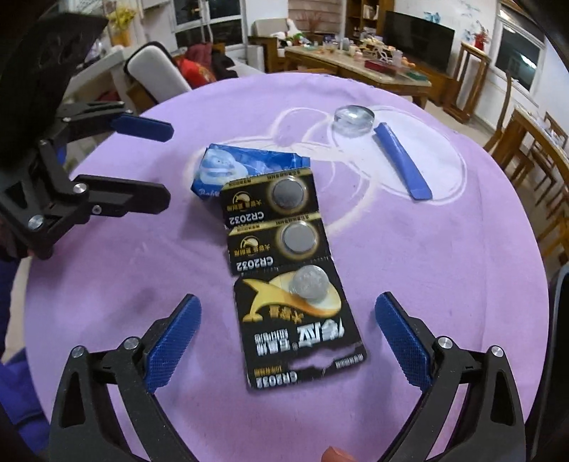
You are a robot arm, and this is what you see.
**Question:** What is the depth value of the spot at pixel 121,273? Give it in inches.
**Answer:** 5.3 inches

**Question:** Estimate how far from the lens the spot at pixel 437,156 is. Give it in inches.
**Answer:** 7.8 inches

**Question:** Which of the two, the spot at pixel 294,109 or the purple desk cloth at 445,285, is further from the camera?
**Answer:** the spot at pixel 294,109

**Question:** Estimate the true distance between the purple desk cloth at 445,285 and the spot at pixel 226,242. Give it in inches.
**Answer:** 6.3 inches

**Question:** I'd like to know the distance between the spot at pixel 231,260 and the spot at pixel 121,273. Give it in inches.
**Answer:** 3.6 inches

